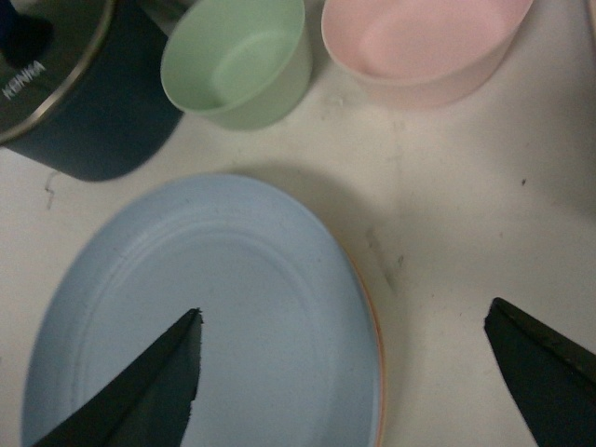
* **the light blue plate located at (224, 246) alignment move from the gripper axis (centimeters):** left: 5.9, down: 6.9
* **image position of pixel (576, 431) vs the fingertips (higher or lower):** lower
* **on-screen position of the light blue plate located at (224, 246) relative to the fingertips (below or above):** above
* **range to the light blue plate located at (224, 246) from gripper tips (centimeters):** 16.5
